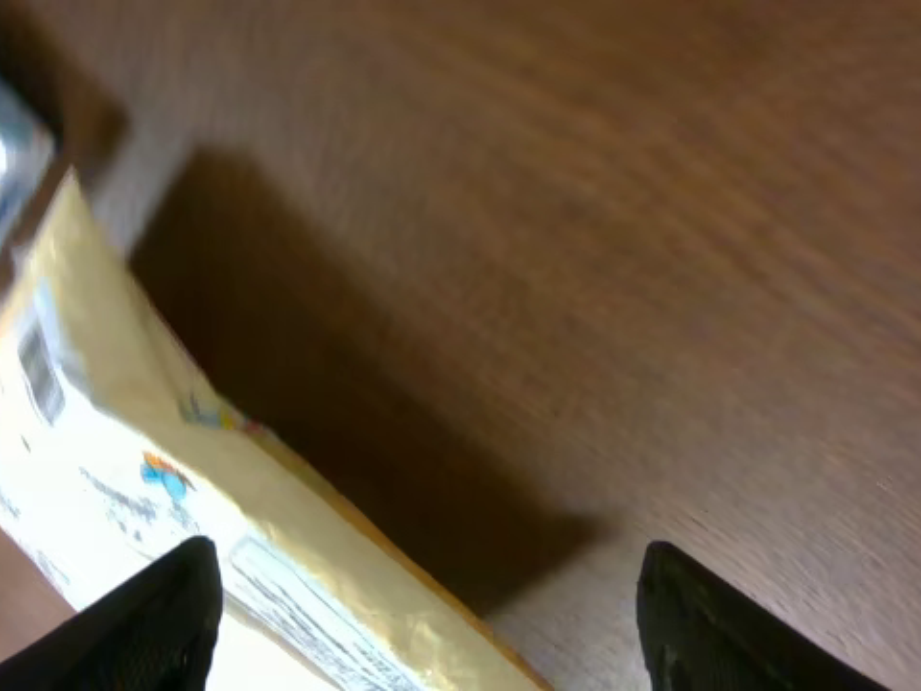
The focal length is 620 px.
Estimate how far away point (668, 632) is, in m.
0.083
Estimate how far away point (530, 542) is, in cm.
18.6
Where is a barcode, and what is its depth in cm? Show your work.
Position in the image: (33, 352)
Edge pixels: (26, 333), (55, 416)
Span in pixels = √((55 - 26)² + (416 - 333)²) = 88 px
Real span ≈ 2.3 cm
Distance = focal length · real span / span in pixels = 620 · 2.3 / 88 = 16.2 cm
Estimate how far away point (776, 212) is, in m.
0.146
